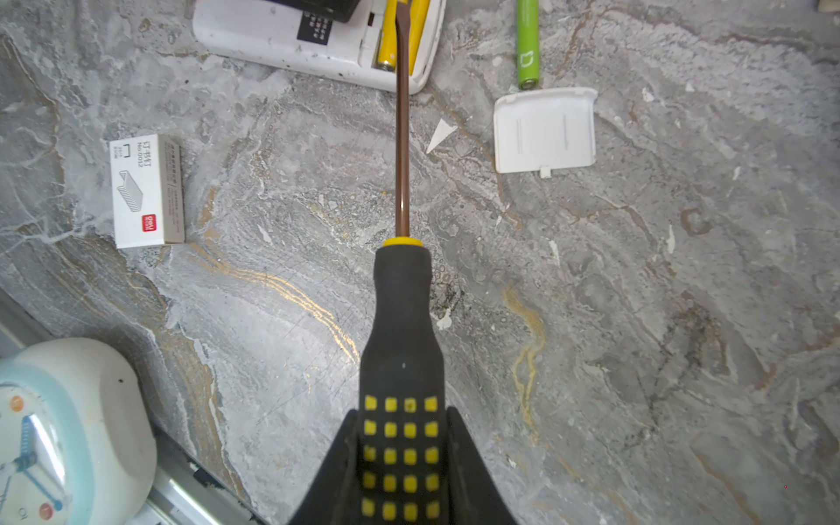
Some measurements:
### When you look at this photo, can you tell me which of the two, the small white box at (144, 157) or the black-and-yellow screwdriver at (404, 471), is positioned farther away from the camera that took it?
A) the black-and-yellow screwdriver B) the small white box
B

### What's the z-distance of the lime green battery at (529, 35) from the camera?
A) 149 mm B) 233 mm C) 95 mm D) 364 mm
A

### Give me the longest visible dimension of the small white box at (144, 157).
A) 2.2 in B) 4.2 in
A

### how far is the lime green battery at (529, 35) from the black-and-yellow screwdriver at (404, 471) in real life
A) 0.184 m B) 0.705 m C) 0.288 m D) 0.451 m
A

